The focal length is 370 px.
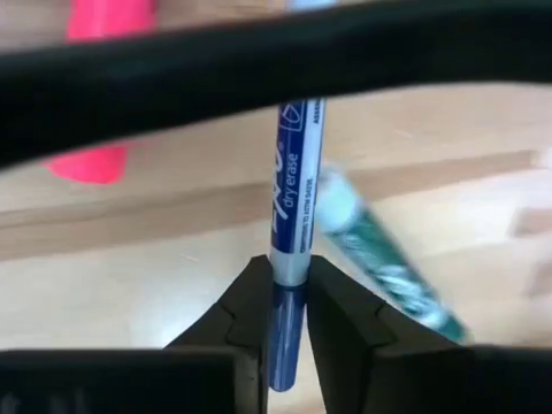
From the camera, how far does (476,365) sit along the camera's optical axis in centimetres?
3.6

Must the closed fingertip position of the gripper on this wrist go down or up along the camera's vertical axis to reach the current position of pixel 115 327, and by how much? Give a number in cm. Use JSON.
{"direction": "down", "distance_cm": 2.3}

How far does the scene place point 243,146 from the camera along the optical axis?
0.114 meters

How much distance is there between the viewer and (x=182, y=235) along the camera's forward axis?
0.121 metres

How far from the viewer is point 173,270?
126 millimetres

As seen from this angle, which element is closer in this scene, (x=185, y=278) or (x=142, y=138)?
(x=142, y=138)

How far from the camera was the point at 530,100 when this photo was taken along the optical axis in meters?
0.143

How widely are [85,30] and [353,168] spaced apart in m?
0.089

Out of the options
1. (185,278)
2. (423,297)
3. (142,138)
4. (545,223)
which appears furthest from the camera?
(545,223)

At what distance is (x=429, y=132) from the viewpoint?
13.5 cm

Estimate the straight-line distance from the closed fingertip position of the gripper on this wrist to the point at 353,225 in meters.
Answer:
0.027

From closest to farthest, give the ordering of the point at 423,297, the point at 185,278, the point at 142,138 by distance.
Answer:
the point at 142,138
the point at 185,278
the point at 423,297

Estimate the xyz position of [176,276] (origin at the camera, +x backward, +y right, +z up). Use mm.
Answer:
(-127, -35, -24)

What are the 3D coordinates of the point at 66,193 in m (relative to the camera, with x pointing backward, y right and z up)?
(-0.103, -0.060, 0.004)

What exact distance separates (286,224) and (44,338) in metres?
0.096

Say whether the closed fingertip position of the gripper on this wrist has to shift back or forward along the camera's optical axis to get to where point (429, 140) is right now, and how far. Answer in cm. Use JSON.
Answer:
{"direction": "forward", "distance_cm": 2.7}

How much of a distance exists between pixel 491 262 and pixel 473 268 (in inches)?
0.41

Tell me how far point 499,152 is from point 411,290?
0.065 metres

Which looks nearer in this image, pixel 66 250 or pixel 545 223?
pixel 66 250

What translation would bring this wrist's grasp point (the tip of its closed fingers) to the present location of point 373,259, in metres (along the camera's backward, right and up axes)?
(-0.021, 0.029, 0.002)

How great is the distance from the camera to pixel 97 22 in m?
0.082

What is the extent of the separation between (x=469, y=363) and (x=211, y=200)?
0.093 metres

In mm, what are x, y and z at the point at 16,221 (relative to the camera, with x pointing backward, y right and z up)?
(-102, -74, -4)

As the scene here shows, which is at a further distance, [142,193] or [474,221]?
[474,221]

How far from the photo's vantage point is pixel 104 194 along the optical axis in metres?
0.107

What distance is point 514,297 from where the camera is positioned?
0.199 metres

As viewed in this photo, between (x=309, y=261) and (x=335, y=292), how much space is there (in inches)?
0.70
